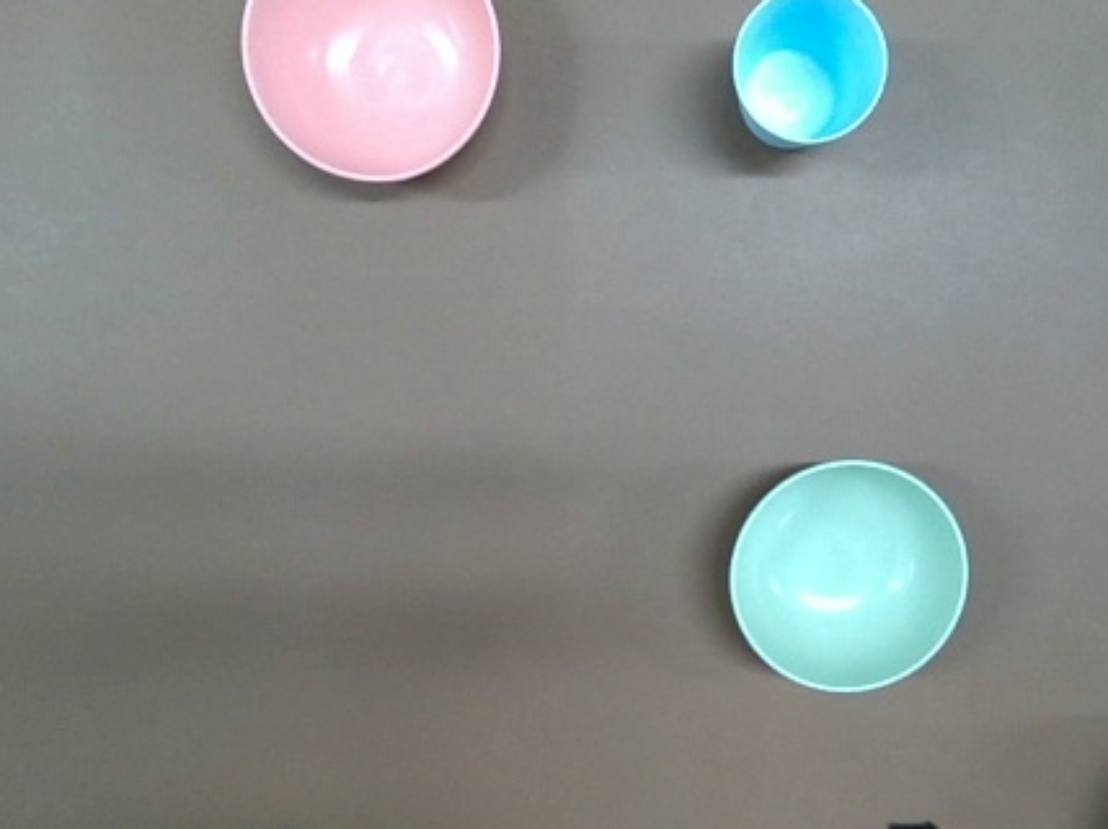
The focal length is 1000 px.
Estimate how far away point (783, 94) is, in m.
0.565
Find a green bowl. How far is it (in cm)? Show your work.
Pixel: (848, 561)
Edge pixels: (729, 575), (967, 575)
Size in the image = 967 - 729 = 238 px
Physical size ≈ 14.0 cm
Distance = focal length * physical size / size in the image = 1000 * 14.0 / 238 = 58.8 cm
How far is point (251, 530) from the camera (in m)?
0.611
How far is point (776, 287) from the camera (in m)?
0.589
